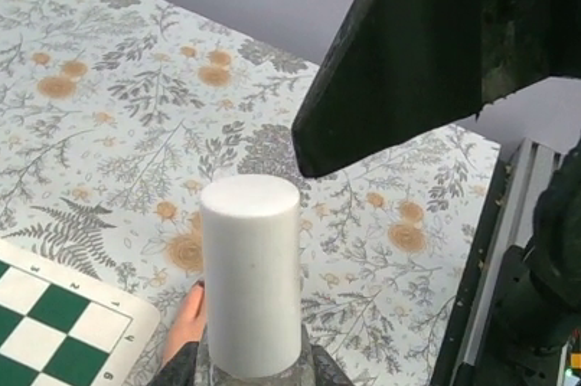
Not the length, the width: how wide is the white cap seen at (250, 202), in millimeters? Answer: 15 mm
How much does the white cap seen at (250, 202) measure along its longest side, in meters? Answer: 0.033 m
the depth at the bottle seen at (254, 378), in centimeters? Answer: 10.3 cm
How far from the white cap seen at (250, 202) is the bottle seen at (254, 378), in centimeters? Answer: 3.0 cm
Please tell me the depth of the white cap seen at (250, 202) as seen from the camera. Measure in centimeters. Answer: 9.2 cm
